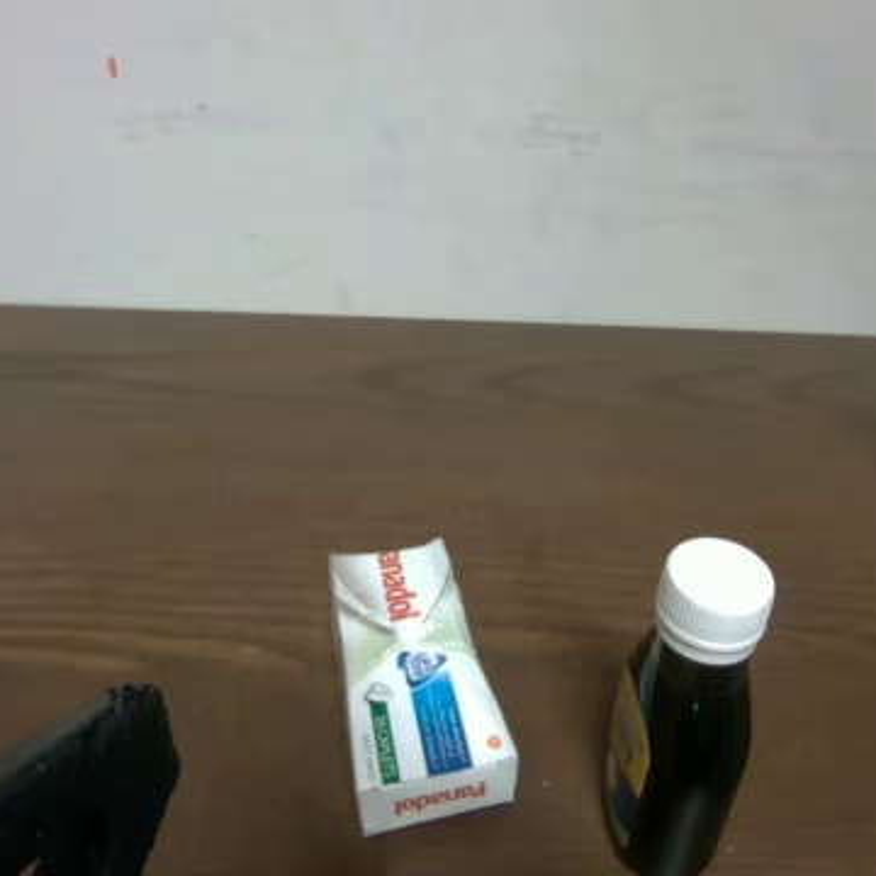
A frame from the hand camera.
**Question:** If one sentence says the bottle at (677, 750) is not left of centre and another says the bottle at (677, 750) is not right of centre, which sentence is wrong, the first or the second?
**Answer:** the second

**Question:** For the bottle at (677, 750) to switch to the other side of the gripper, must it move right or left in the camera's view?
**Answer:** left

